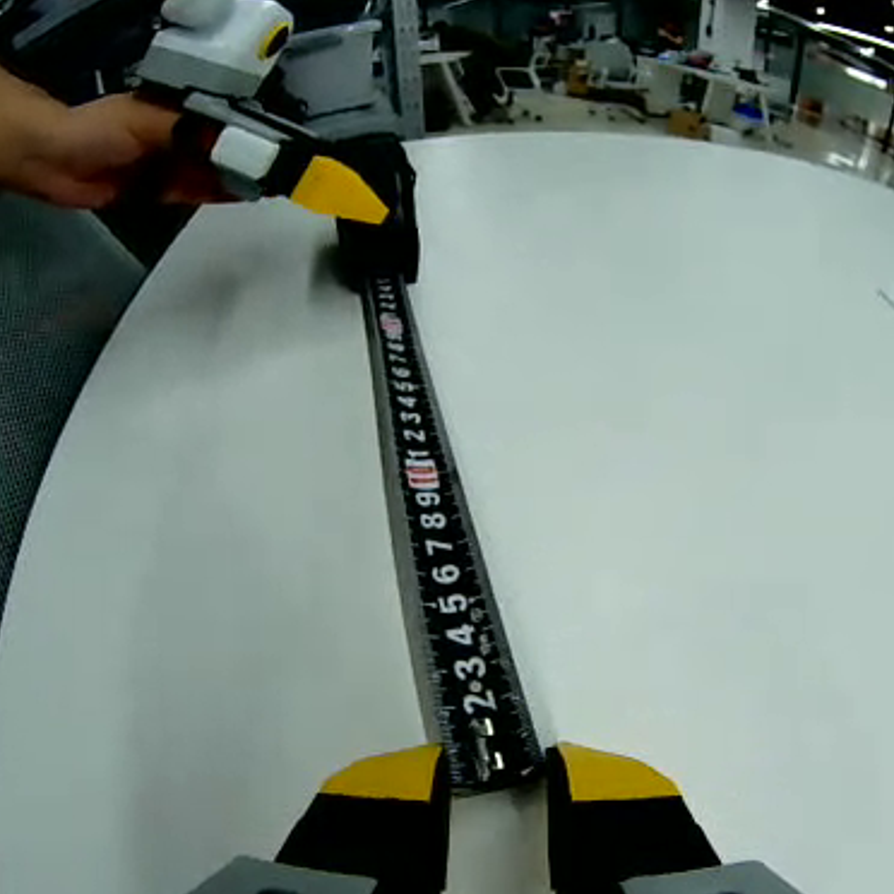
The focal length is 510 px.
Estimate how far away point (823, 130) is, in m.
3.393
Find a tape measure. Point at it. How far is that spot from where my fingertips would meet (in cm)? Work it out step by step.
Where the fingertips would meet: at (516, 725), depth ≈ 12.5 cm
Tape measure: at (472, 688), depth ≈ 12.2 cm
Ahead = object depth − fingertip depth = 12.2 − 12.5 = -0.3 cm
Right of the fingertips ≈ -1.1 cm
Down from the fingertips ≈ -1.2 cm
Distance = √(ahead² + right² + down²) = √((-0.3)² + (-1.1)² + (-1.2)²) = 1.7 cm
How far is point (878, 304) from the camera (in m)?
0.274
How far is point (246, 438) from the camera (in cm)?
19.7
